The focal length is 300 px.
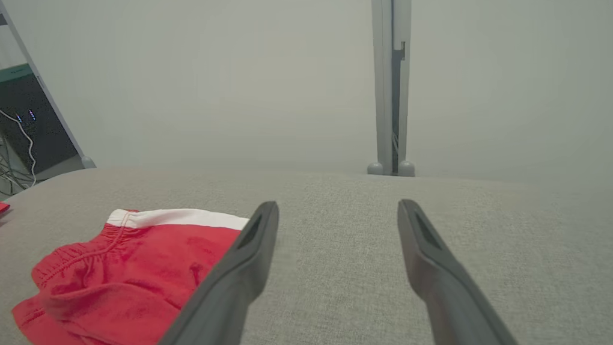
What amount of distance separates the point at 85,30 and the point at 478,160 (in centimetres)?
101.2

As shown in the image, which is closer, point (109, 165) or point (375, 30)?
point (375, 30)

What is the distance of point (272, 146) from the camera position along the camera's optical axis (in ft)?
2.587

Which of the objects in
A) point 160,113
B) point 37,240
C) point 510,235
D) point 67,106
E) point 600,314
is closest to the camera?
point 600,314

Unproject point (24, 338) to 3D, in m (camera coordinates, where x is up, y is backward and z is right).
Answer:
(-0.138, -0.251, -0.235)

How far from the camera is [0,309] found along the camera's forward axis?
0.932 ft

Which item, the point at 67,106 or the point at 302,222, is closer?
the point at 302,222

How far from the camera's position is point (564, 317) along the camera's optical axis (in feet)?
0.618

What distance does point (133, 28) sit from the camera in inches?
29.49

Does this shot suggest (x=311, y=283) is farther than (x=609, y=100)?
No

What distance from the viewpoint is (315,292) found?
0.241 metres

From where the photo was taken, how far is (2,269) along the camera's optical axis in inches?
13.31

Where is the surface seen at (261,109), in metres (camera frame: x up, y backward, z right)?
(0.155, -0.746, -0.111)

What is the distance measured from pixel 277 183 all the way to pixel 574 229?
0.351 meters

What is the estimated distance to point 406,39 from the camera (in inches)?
22.43

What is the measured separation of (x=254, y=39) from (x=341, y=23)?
7.68 inches

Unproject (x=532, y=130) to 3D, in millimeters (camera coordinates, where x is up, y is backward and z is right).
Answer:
(86, -561, 458)

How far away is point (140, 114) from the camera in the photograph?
0.882 metres

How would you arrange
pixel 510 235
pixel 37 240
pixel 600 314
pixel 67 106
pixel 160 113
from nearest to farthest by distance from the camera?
1. pixel 600 314
2. pixel 510 235
3. pixel 37 240
4. pixel 160 113
5. pixel 67 106

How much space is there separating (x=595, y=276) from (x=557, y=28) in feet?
1.528

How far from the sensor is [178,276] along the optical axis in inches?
8.97

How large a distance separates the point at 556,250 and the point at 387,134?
18.30 inches

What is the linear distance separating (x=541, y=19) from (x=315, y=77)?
43.0 centimetres
